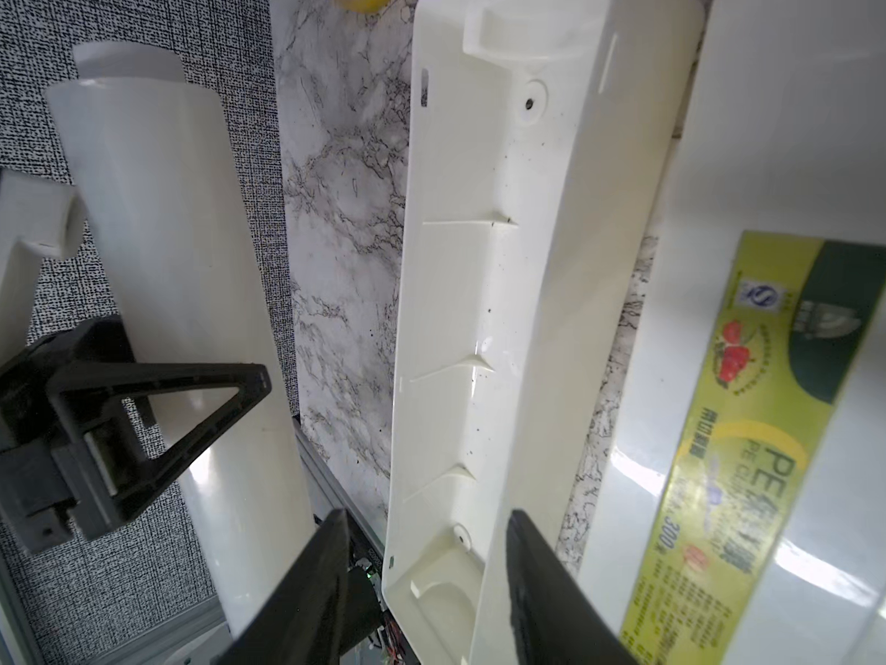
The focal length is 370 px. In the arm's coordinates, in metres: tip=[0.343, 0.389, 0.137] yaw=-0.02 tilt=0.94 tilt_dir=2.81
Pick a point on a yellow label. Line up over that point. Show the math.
Yellow label: pixel (804, 287)
Spot straight below the gripper: (647, 412)
Gap right in the picture ~ 0.044 m
Gap up in the picture ~ 0.057 m
Picture right, in the arm's axes = (cos(yaw), sin(yaw)) = (cos(-0.02), sin(-0.02)) = (1.000, -0.020)
Picture up, in the arm's axes = (-sin(yaw), cos(yaw)) = (0.020, 1.000)
Move = gap right * picture right + gap up * picture up = 0.044 * (1.000, -0.020) + 0.057 * (0.020, 1.000) = (0.045, 0.056) m
Target = tip + move = (0.343, 0.389) + (0.045, 0.056) = (0.388, 0.445) m
Length of the move = sqrt(0.045**2 + 0.056**2) = 0.072 m
Already lined up (within 0.02 m)? 0.072 >= 0.02, so no
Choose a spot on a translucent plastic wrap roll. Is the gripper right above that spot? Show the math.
Translucent plastic wrap roll: pixel (140, 126)
Spot straight below the gripper: (647, 412)
Gap right in the picture ~ -0.144 m
Gap up in the picture ~ 0.112 m
Picture right, in the arm's axes = (cos(yaw), sin(yaw)) = (cos(-0.02), sin(-0.02)) = (1.000, -0.020)
Picture up, in the arm's axes = (-sin(yaw), cos(yaw)) = (0.020, 1.000)
Move = gap right * picture right + gap up * picture up = -0.144 * (1.000, -0.020) + 0.112 * (0.020, 1.000) = (-0.142, 0.115) m
Target = tip + move = (0.343, 0.389) + (-0.142, 0.115) = (0.201, 0.504) m
Length of the move = sqrt((-0.142)**2 + 0.115**2) = 0.183 m
Lined up (within 0.02 m)? 0.183 >= 0.02, so no
